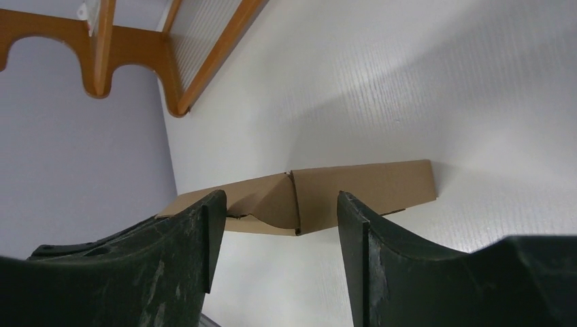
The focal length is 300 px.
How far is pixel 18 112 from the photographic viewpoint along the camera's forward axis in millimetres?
616

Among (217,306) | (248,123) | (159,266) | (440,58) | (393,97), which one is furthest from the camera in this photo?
(217,306)

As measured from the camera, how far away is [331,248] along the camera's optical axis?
31.8 cm

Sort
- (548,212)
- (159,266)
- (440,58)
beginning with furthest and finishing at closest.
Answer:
(440,58) → (548,212) → (159,266)

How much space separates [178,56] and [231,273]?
418 millimetres

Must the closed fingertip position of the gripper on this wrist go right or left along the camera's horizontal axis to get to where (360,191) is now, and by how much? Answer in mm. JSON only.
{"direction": "right", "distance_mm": 45}

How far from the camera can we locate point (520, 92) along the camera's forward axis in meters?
0.174

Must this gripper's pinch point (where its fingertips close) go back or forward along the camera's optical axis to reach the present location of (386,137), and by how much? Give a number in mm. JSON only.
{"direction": "forward", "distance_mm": 100}

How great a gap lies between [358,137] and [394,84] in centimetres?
5.7

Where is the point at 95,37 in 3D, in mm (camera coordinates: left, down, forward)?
(304, -191, 448)

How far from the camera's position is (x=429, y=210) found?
227 millimetres

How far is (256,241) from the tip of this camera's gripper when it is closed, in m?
0.313

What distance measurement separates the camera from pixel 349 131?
0.279 m

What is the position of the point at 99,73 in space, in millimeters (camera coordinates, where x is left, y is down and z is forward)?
(307, -140, 462)

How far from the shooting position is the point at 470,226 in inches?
8.04

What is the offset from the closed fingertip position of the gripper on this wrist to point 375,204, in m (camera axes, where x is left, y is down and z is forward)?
(-0.056, 0.007, 0.032)

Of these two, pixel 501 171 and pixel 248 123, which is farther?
pixel 248 123

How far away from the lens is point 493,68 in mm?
183

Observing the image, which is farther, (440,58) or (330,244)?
(330,244)

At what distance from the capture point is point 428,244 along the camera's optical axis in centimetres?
8.1

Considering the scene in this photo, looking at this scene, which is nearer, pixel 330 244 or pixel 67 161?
pixel 330 244

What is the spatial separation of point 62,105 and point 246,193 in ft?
2.382

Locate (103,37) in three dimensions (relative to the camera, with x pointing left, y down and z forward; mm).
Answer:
(256, -166, 392)

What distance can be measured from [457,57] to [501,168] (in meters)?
0.079

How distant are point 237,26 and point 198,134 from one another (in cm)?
25.8

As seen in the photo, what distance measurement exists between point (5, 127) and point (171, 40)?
1.274ft

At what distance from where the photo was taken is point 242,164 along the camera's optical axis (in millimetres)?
449
